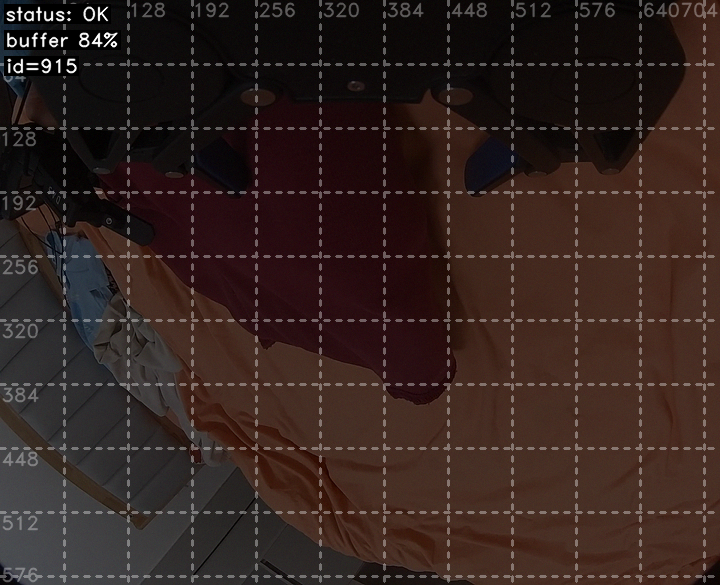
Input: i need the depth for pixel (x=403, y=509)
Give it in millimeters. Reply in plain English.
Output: The camera sees pixel (x=403, y=509) at a depth of 560 millimetres.
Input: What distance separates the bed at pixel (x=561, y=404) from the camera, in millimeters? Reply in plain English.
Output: The bed at pixel (x=561, y=404) has a depth from the camera of 220 millimetres.
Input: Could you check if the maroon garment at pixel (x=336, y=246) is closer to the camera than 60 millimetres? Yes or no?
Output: no
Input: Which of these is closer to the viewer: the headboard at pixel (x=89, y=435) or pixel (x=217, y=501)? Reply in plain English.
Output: Looking at the headboard at pixel (x=89, y=435) and pixel (x=217, y=501), what sits nearer the lens is the headboard at pixel (x=89, y=435).
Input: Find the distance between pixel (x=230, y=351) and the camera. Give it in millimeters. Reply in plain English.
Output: The camera sees pixel (x=230, y=351) at a depth of 462 millimetres.
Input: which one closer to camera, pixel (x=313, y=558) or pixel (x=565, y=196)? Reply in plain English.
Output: Between pixel (x=313, y=558) and pixel (x=565, y=196), the one that comes first in depth is pixel (x=565, y=196).
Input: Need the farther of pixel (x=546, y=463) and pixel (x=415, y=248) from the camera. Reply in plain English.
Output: Between pixel (x=546, y=463) and pixel (x=415, y=248), the more distant from the lens is pixel (x=546, y=463).
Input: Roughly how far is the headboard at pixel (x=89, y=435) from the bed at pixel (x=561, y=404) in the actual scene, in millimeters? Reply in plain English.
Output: A straight line from the headboard at pixel (x=89, y=435) to the bed at pixel (x=561, y=404) would be 1493 millimetres long.
